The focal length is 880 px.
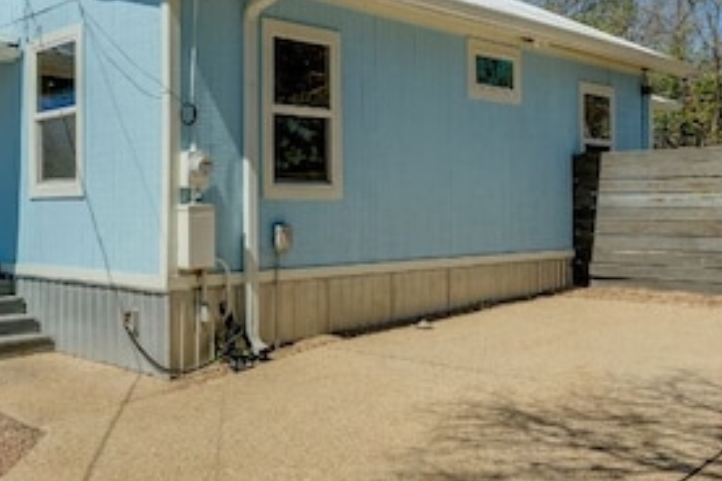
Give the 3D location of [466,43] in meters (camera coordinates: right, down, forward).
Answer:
(1.12, -2.15, 9.68)

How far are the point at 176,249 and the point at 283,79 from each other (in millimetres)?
1859

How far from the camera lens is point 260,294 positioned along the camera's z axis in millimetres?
7180

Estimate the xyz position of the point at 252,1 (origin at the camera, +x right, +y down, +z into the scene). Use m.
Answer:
(-0.88, -1.94, 6.97)

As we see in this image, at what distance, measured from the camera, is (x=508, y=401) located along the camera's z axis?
595 cm

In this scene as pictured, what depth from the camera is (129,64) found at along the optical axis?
21.8ft

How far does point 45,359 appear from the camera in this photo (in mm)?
7035

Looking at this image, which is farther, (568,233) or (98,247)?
(568,233)

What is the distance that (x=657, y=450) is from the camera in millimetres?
4947

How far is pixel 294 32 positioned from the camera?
743 centimetres

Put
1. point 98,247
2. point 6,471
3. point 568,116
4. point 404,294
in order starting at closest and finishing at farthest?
point 6,471, point 98,247, point 404,294, point 568,116

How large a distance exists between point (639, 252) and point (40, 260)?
23.2ft

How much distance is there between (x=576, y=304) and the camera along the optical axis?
10.4m

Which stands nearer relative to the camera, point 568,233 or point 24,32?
point 24,32

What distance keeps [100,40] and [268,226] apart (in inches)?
81.5

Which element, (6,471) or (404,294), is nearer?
(6,471)

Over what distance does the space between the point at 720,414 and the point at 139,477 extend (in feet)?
11.0

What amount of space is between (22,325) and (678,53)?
2010 cm

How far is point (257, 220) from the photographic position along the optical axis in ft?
23.4

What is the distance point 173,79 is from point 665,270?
6.85m

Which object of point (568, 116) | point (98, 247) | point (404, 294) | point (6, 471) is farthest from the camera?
point (568, 116)

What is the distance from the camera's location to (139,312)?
21.7 feet

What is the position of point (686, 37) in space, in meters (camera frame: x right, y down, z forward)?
(8.03, -5.18, 23.46)
